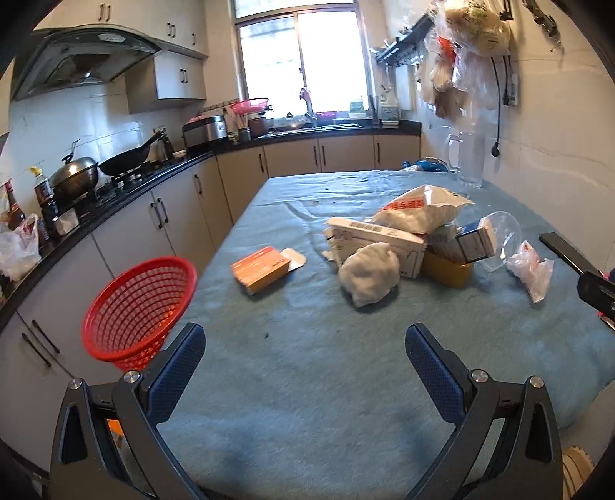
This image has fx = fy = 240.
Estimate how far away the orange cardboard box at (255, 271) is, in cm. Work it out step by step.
Actual size: about 5.9 cm
Opposite edges: (239, 281), (283, 255)
Size in pixels = sqrt((283 - 239)^2 + (281 - 255)^2) = 51 px
Depth = focal length * actual size / size in pixels = 240 * 5.9 / 51 = 27.8 cm
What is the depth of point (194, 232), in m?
1.253
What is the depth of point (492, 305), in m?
0.193
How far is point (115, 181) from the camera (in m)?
0.954
